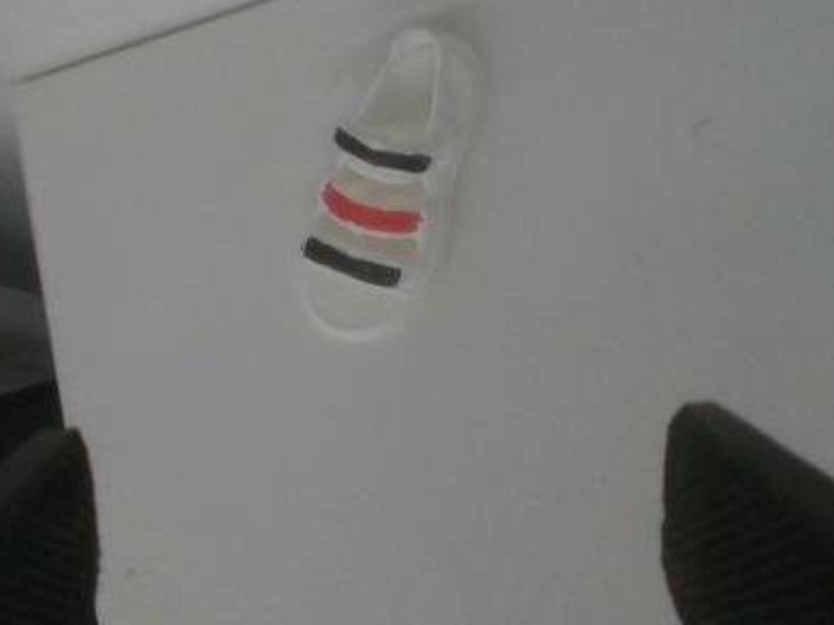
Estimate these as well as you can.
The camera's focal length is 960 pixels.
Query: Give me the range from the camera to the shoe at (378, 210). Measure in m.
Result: 0.364
